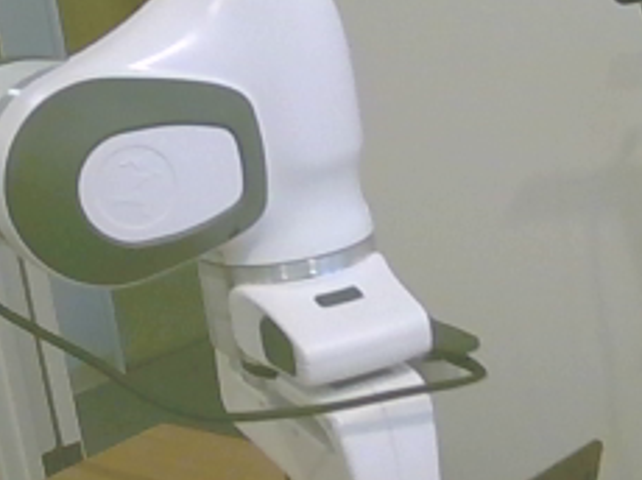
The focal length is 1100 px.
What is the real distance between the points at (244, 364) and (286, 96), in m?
0.139
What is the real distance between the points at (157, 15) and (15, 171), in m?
0.092
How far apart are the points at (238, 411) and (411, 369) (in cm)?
16.3
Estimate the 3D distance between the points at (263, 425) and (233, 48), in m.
0.207
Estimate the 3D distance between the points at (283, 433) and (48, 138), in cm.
20.1
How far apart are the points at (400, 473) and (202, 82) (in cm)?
18.3
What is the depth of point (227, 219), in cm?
45.5
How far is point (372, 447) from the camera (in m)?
0.463
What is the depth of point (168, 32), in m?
0.454
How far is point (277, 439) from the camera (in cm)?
56.1
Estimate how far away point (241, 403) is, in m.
0.606
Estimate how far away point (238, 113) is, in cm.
45.1
